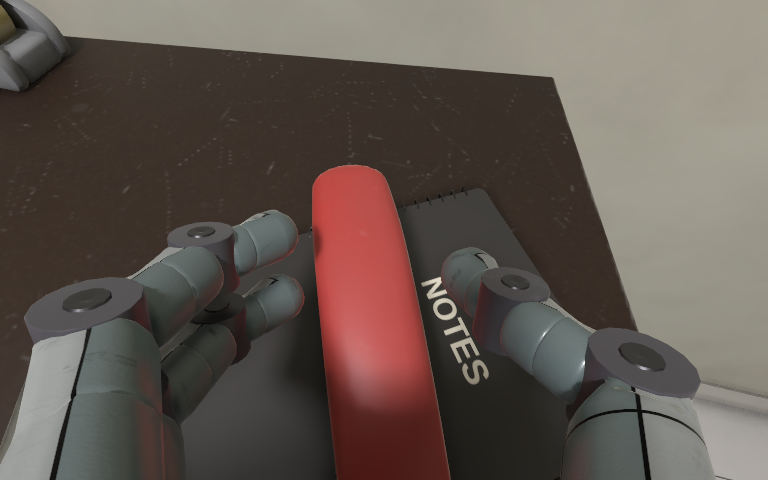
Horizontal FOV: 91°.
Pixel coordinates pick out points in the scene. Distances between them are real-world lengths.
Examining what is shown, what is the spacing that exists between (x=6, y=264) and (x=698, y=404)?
1300 mm

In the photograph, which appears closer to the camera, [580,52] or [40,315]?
[40,315]

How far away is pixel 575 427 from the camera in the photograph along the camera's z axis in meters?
0.069

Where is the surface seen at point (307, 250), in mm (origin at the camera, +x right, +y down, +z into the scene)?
(-42, 6, 207)

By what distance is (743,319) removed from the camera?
66.3 cm

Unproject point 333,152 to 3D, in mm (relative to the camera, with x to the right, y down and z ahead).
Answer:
(-35, -61, 267)

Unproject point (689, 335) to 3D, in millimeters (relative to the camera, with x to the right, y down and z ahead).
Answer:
(597, 187, 745)

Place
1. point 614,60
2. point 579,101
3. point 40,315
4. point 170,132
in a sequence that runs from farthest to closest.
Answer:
point 579,101 → point 614,60 → point 170,132 → point 40,315

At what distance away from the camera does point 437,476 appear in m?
0.113

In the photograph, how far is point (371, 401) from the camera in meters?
0.117

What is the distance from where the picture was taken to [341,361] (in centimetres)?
12.2

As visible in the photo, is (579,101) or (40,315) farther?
(579,101)

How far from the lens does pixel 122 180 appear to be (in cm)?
24.2

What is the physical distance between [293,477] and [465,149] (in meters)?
0.224

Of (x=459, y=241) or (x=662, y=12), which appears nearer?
(x=459, y=241)

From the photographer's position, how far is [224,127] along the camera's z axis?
274mm

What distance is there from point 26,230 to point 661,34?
50.3 cm

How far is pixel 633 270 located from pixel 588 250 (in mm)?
481

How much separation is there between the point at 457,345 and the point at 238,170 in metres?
0.177

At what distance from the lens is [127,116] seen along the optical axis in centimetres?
27.4

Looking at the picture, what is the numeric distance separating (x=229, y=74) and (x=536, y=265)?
0.274 m

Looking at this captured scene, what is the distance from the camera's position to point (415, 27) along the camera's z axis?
0.385 meters

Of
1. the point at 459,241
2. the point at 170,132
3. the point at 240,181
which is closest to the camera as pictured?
the point at 459,241
